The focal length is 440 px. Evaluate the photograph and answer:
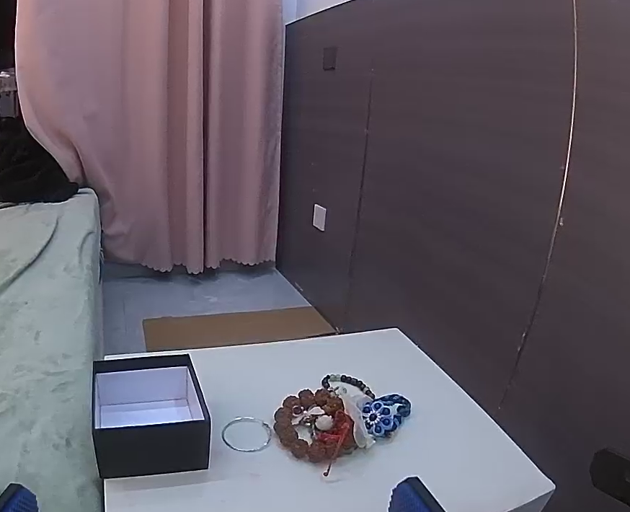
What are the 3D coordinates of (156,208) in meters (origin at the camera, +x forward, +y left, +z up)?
(1.801, 0.661, 0.220)

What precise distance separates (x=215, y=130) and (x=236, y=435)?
1555 mm

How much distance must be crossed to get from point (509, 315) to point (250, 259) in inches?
53.14

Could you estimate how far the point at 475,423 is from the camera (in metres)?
0.49

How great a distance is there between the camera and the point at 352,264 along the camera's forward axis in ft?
5.04

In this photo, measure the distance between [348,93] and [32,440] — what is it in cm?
141.3

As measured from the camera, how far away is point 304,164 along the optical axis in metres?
1.82

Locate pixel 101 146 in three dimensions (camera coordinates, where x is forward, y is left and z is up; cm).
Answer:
(162.6, 83.1, 48.2)

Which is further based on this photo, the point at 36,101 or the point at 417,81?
the point at 36,101

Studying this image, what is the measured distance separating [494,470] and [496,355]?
1.841ft

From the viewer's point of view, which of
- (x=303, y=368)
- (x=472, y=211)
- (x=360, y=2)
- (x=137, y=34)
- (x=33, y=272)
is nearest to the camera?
(x=303, y=368)

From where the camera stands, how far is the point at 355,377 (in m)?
0.56

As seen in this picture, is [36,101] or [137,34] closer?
[36,101]

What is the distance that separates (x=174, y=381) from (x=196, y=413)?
2.66 inches

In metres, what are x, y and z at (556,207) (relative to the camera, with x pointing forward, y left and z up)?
(0.783, -0.480, 0.119)

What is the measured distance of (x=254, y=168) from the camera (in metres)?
1.90

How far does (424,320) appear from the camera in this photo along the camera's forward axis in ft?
3.85

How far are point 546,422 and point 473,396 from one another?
0.757 feet

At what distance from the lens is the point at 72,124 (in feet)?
4.86

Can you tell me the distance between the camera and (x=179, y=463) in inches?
13.96

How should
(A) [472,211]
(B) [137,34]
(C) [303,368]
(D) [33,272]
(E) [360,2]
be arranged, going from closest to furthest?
1. (C) [303,368]
2. (D) [33,272]
3. (A) [472,211]
4. (E) [360,2]
5. (B) [137,34]

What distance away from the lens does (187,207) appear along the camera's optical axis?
71.56 inches

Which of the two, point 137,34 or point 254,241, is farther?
point 254,241
